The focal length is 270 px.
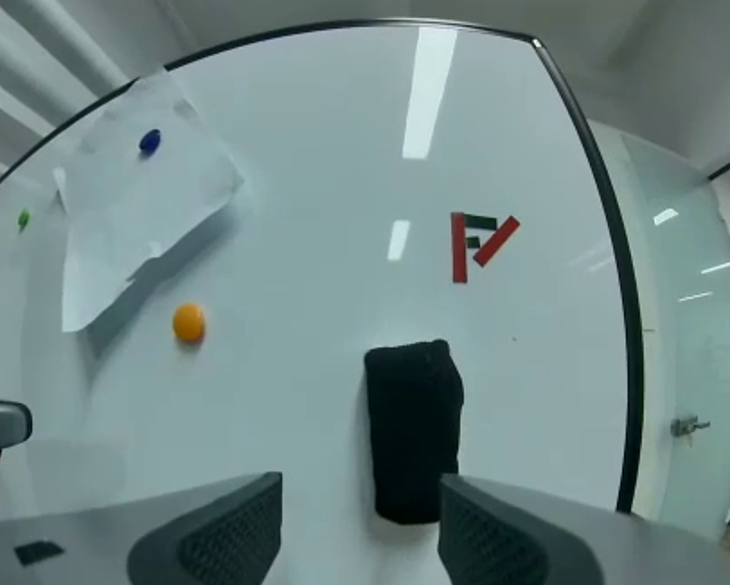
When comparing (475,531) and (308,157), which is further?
(308,157)

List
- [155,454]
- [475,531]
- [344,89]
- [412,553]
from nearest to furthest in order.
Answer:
[475,531], [412,553], [155,454], [344,89]

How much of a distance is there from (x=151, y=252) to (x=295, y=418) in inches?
7.07

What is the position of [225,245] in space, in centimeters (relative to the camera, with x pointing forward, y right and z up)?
(21.0, -11.4, 4.1)

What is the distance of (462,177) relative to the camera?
0.714 feet

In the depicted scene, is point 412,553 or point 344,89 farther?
point 344,89

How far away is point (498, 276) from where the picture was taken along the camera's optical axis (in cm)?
19.6

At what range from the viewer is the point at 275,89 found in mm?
255

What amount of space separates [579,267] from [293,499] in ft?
0.956

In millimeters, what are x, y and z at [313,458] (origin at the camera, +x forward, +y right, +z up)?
(168, -36, -116)

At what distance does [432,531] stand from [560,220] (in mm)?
269

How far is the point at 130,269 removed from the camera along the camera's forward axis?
0.626ft

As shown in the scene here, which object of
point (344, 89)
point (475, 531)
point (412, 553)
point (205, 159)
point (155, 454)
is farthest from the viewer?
point (344, 89)

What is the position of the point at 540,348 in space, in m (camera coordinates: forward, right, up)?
(0.181, 0.131, -0.038)

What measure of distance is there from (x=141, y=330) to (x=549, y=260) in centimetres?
34.9

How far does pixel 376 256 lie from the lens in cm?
20.2

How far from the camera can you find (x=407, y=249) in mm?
203

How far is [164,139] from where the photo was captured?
247 mm

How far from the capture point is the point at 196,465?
16.7 centimetres

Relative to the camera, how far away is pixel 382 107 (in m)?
0.240

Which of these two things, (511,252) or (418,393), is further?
(511,252)

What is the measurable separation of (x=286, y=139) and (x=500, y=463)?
0.321 metres

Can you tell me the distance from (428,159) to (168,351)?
0.887 feet
